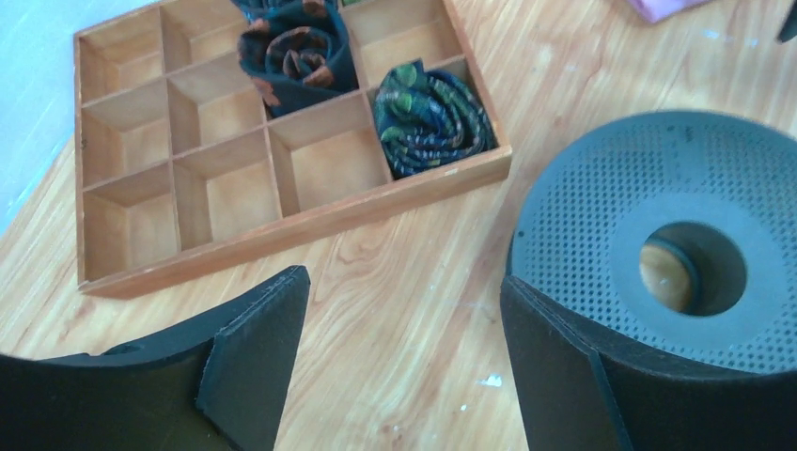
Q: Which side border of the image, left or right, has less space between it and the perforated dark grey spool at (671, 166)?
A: right
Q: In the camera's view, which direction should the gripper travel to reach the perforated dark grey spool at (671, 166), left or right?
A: right
